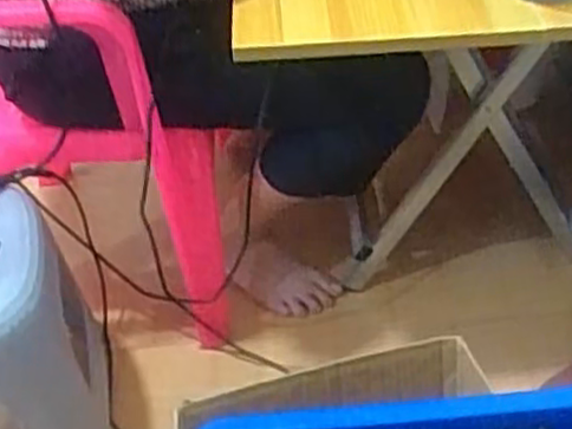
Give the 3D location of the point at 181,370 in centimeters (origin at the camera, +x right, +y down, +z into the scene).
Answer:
(-14.2, 21.4, 117.9)

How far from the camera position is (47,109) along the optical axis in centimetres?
103.0

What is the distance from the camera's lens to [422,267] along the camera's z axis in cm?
130.6

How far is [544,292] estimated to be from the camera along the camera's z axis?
122.7cm

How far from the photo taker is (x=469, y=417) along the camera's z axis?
0.387 m

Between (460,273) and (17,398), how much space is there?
636mm

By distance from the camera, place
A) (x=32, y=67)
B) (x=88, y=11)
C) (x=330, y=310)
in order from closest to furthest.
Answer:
(x=88, y=11) → (x=32, y=67) → (x=330, y=310)

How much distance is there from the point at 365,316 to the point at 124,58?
0.502m

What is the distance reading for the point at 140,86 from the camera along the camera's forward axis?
3.142 feet

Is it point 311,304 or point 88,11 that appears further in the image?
point 311,304

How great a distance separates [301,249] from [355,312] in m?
0.117

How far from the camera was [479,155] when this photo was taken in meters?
1.110

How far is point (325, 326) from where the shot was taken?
1180 mm

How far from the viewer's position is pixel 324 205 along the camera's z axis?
3.629 ft

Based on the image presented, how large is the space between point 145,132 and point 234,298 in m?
0.308

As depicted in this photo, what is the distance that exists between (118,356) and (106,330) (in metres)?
0.045

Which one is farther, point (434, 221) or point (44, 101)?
point (434, 221)

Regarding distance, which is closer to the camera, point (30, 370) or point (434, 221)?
point (30, 370)

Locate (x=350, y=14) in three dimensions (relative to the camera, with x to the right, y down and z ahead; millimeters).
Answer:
(74, -228, 949)

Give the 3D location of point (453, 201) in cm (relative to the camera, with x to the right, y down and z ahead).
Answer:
(24.2, -1.9, 119.6)

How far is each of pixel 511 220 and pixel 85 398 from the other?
0.649 meters

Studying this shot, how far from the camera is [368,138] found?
965 millimetres

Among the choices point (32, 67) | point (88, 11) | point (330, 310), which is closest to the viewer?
point (88, 11)
